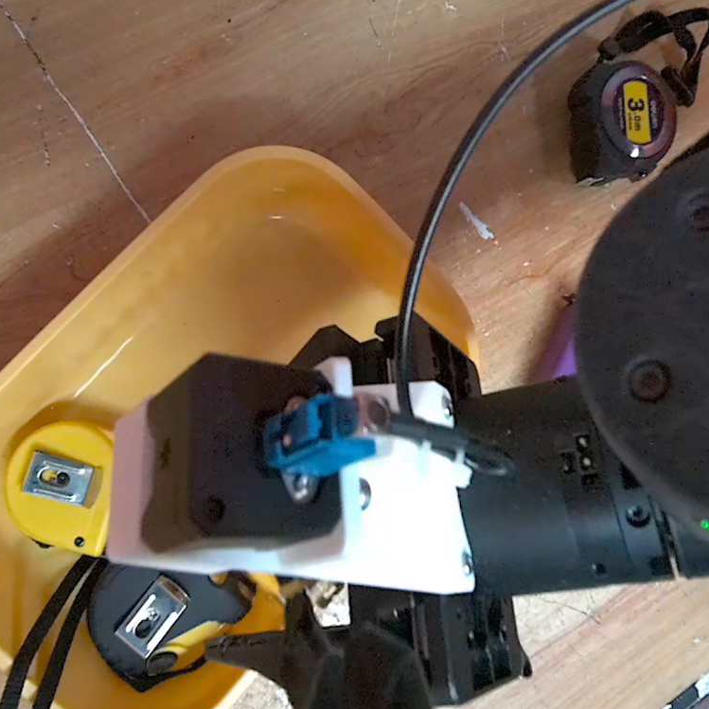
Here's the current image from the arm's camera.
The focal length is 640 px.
Determine the physical width of the black tape measure at (628, 98). Roughly is fine.
Roughly 0.06 meters
